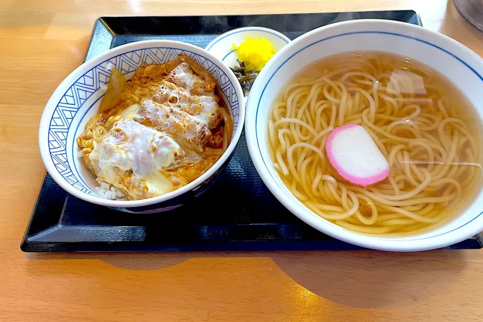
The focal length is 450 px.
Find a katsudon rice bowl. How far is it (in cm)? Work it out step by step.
Pixel: (143, 125)
Edge pixels: (42, 157), (241, 94)
Apparent size = √((241 - 42)² + (157 - 94)²) = 209 px
Actual size ≈ 16.1 cm
Distance from the camera = focal length · actual size / apparent size = 450 · 16.1 / 209 = 34.7 cm
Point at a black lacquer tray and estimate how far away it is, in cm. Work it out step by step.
Pixel: (228, 195)
Edge pixels: (24, 248), (419, 24)
Apparent size = √((419 - 24)² + (248 - 24)²) = 454 px
Actual size ≈ 34.1 cm
Distance from the camera = focal length · actual size / apparent size = 450 · 34.1 / 454 = 33.8 cm
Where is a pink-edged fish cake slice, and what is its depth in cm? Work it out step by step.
Pixel: (356, 155)
Edge pixels: (332, 131), (381, 180)
Apparent size = √((381 - 332)² + (180 - 131)²) = 69 px
Actual size ≈ 5.4 cm
Distance from the camera = focal length · actual size / apparent size = 450 · 5.4 / 69 = 35.2 cm
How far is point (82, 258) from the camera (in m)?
0.32
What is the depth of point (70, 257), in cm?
32.2
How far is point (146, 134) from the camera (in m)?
0.33
